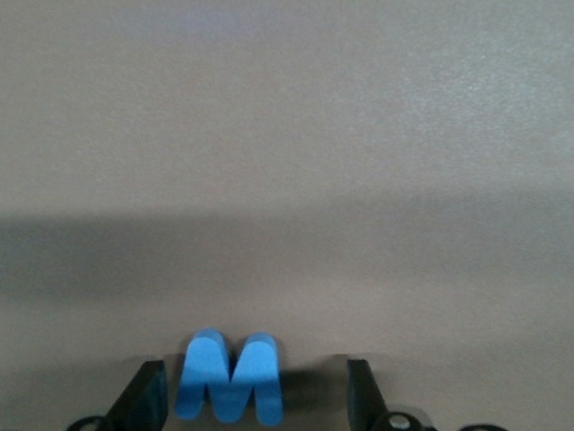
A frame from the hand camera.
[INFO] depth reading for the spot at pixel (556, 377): 0.159m
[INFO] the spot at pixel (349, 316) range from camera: 0.158m
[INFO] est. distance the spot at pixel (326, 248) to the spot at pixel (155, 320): 0.069m
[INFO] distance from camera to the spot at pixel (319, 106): 0.150m
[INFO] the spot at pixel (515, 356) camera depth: 0.159m
